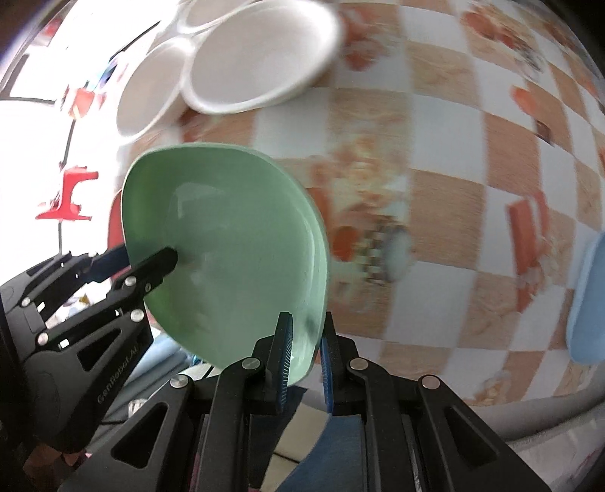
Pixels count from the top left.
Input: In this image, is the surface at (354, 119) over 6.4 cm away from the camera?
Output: Yes.
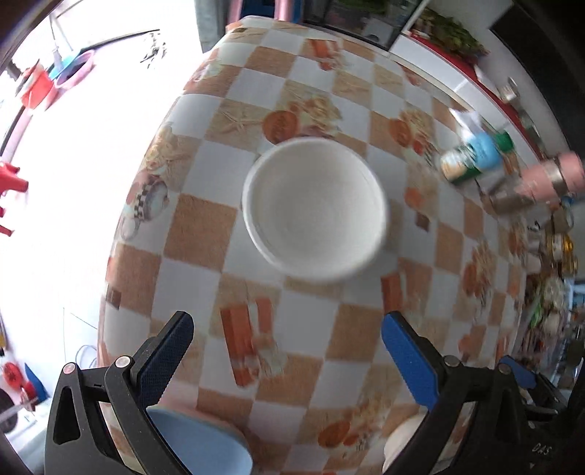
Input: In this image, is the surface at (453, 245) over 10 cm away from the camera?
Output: Yes.
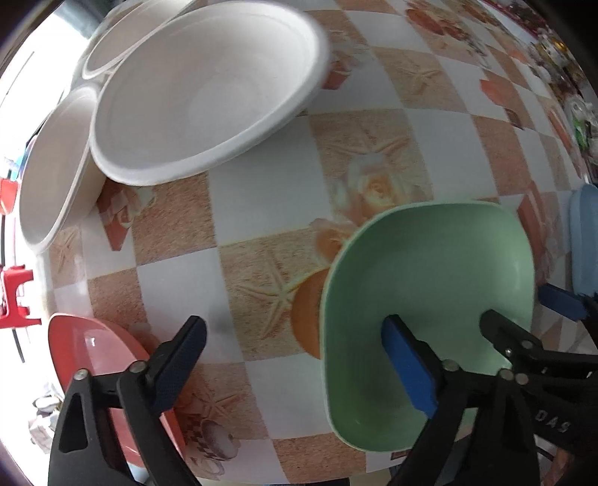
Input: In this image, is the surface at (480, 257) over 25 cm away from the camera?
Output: No.
